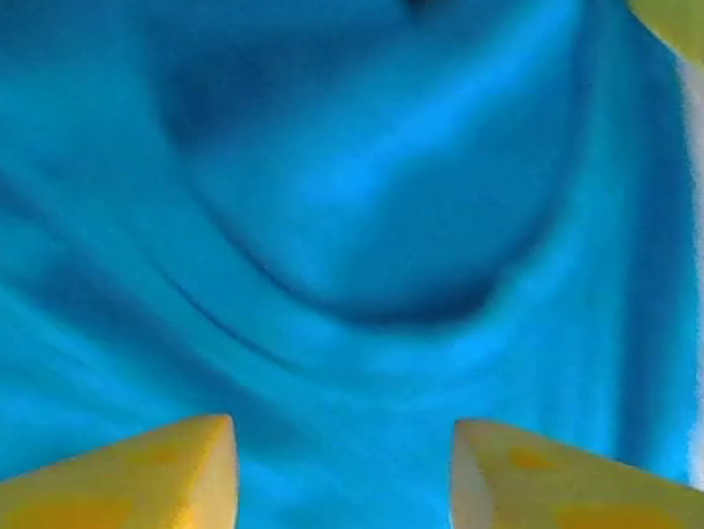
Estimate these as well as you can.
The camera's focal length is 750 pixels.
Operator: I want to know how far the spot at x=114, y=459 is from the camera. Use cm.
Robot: 7.9 cm
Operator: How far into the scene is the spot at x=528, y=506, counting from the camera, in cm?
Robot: 7.1 cm
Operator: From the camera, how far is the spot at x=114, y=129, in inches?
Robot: 6.6 in
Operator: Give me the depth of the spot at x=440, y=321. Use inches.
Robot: 8.5 in
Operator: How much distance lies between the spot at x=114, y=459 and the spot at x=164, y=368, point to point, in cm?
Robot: 10.7 cm
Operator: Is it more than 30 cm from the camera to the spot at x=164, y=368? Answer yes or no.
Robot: no
